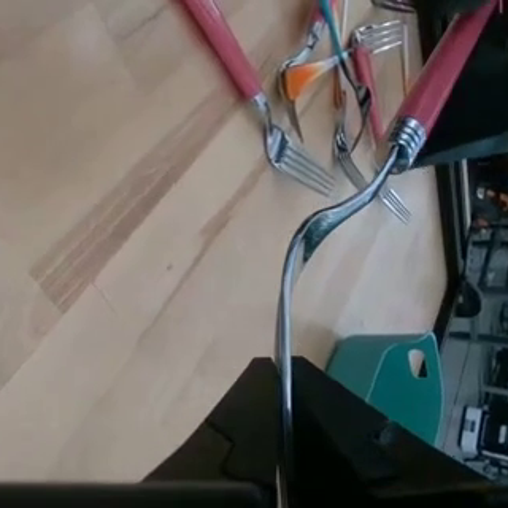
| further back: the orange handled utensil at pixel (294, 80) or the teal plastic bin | teal plastic bin |
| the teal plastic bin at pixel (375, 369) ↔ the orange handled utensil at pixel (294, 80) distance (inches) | 9.2 |
